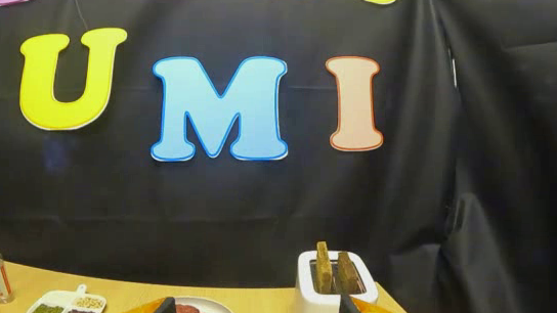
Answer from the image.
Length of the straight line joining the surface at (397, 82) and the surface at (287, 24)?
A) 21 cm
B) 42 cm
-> B
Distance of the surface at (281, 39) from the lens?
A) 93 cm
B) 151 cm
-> A
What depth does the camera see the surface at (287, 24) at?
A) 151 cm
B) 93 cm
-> B
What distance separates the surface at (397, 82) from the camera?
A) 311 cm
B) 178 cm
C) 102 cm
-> C
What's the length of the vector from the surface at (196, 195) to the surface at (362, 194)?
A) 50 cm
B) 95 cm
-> A
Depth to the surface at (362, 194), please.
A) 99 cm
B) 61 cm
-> A
